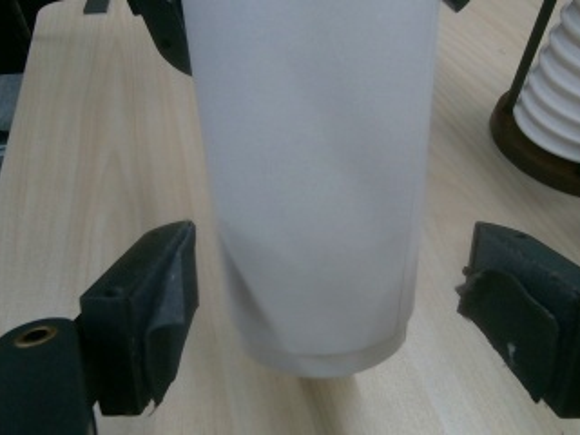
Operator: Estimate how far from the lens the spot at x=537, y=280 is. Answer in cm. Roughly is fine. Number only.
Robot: 7
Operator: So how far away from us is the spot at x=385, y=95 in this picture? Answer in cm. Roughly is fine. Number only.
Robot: 8
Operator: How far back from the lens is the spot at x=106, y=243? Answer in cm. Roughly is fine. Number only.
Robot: 20
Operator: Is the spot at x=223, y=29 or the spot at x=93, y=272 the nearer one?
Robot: spot at x=223, y=29
